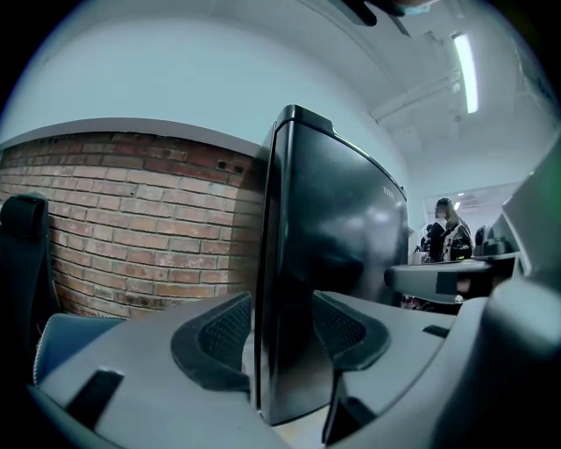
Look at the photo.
> How far back from the lens is point <217, 138>?
Approximately 42.4 cm
> Which is farther away in this picture, point <226, 160> or point <266, 304>?
Point <226, 160>
> Determine whether point <370, 303> is positioned farther from the camera than point <201, 176>. (Y/N)
N
> distance from camera to point <316, 191>?
Approximately 11.6 cm
> What's the distance from my viewpoint to point <304, 195>?
Approximately 11.3 cm
> Please determine how far apart point <316, 191> and point <226, 160> are.
Approximately 56.5 cm
